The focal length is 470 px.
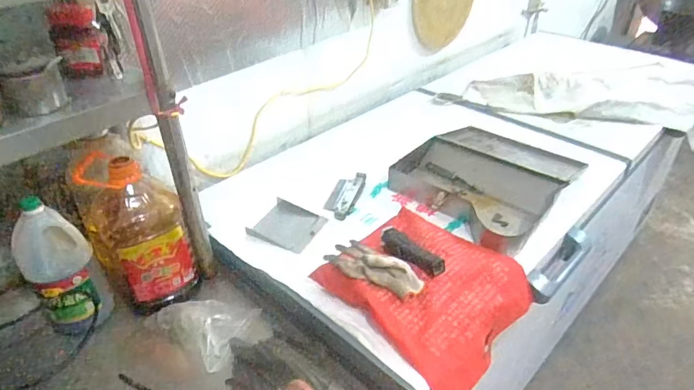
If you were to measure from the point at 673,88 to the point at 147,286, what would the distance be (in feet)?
5.59

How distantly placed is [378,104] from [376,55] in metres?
0.16

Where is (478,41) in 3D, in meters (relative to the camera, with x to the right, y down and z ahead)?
(0.575, -0.670, 2.063)

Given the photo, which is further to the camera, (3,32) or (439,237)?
(439,237)

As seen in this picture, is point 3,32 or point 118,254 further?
point 118,254

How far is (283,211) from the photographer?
106.9 centimetres

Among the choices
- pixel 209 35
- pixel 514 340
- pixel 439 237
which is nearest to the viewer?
pixel 439 237

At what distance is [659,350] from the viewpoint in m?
1.66

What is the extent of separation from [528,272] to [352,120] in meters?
0.76

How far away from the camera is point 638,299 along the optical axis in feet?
5.90

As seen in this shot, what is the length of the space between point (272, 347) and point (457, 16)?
1.37 meters

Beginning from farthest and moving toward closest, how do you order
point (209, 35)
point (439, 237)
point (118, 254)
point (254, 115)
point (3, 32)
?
point (254, 115)
point (209, 35)
point (439, 237)
point (118, 254)
point (3, 32)

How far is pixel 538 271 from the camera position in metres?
0.97

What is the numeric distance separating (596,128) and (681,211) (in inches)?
43.95

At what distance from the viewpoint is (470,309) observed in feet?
2.76

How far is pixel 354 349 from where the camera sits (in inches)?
32.10

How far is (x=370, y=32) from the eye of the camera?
4.642 feet

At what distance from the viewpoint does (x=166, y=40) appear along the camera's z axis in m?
1.03

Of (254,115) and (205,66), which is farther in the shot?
(254,115)

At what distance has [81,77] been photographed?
730 mm

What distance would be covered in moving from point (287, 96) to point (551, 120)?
2.631ft

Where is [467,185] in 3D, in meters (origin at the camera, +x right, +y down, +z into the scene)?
(0.292, -0.024, 1.150)

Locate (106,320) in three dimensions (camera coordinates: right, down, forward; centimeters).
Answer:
(-43.8, 22.8, 86.2)
